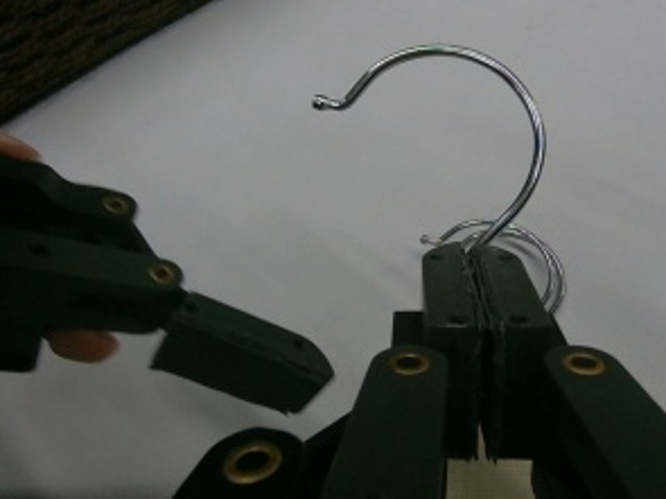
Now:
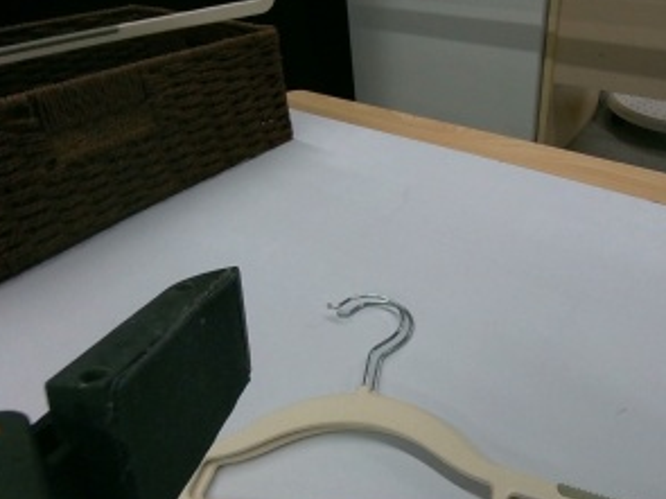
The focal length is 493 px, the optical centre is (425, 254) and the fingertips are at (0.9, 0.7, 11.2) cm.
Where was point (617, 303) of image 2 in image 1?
out of view
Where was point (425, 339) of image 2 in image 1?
[580, 305]
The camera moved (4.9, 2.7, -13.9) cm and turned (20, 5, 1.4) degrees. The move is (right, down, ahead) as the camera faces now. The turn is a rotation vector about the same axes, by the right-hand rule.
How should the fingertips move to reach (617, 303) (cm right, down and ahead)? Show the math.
In image 1: out of view, so can't triangulate
Depth by eye ≈ 32.7 cm
Right of the camera = (x − centre x) × depth / focal length = (617 − 425) × 32.7 / 493 = 12.7 cm
Down from the camera = (y − centre y) × depth / focal length = (303 − 254) × 32.7 / 493 = 3.3 cm
From the fingertips = (right, down, depth) − fingertips = (12.7, 3.3, 32.7) − (0.9, 0.7, 11.2) = (11.8, 2.6, 21.5) cm
Would closing now pinch that exact spot? no
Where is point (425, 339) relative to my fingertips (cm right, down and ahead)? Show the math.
In image 1: (580, 305)
Lens distortion: small
Corrected for the turn = (580, 305) rotated by (-20, -5, -1.4) degrees = (550, 486)
Parallax in y = 486 − 339 = 147 px
Pixels from centre = 486 − 254 = 232 px
Depth = (focal length × move down − pixels from centre × move ahead) / parallax = (493 × 2.7 − 232 × (-13.9)) / 147 = (1331.1 − (-3224.8)) / 147 = 4555.9 / 147 = 31.0 cm
Right of the camera = (x − centre x) × depth / focal length = (425 − 425) × 31.0 / 493 = 0.0 cm
Down from the camera = (y − centre y) × depth / focal length = (339 − 254) × 31.0 / 493 = 5.3 cm
From the fingertips = (right, down, depth) − fingertips = (0.0, 5.3, 31.0) − (0.9, 0.7, 11.2) = (-0.9, 4.6, 19.8) cm
Would closing now pinch that exact spot? no
